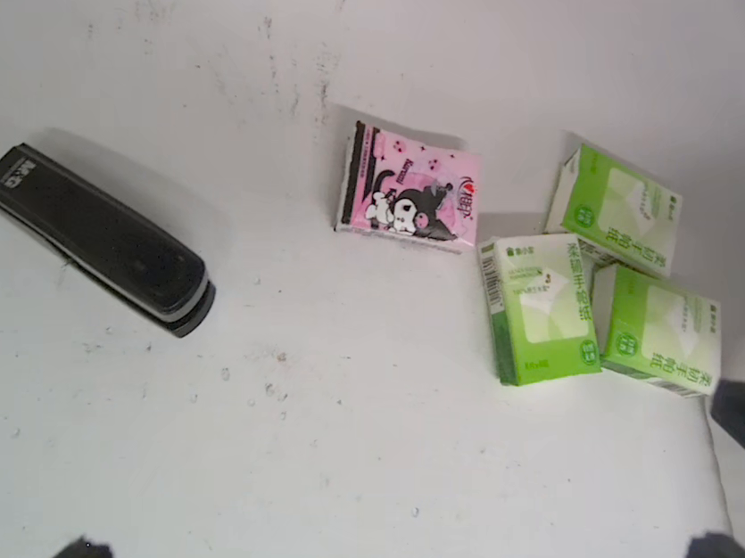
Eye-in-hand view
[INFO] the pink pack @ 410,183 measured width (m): 0.050
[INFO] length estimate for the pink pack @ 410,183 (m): 0.071
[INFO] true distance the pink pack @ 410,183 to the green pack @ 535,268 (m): 0.080
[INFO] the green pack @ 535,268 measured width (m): 0.057
